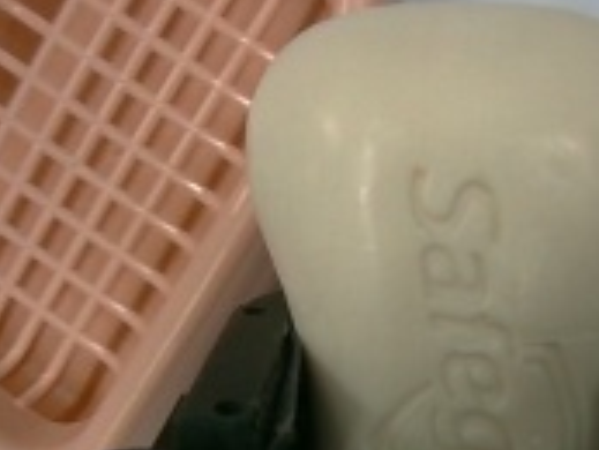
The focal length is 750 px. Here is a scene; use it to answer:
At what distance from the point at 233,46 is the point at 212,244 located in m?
0.041

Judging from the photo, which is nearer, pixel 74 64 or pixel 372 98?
pixel 372 98

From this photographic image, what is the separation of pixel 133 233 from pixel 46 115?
1.16 inches

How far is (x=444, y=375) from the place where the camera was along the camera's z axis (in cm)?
6.8

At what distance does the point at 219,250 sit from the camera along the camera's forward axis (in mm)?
135

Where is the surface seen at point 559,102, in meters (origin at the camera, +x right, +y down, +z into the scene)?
(0.023, -0.011, 0.065)

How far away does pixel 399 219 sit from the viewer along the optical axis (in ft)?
0.218

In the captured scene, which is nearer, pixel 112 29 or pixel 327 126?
pixel 327 126

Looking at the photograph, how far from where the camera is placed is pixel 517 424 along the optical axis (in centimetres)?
6.7

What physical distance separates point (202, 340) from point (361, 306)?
0.077 metres

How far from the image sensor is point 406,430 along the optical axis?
0.070 metres

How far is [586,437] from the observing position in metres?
0.069

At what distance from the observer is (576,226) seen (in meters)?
0.064

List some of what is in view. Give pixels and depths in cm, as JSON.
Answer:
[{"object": "pink soap dish", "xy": [36, 174], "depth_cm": 16.2}]

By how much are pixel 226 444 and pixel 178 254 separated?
0.304 feet

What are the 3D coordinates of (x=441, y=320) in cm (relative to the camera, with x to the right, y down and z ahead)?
(1.3, 0.9, 6.7)

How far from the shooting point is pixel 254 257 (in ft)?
0.452
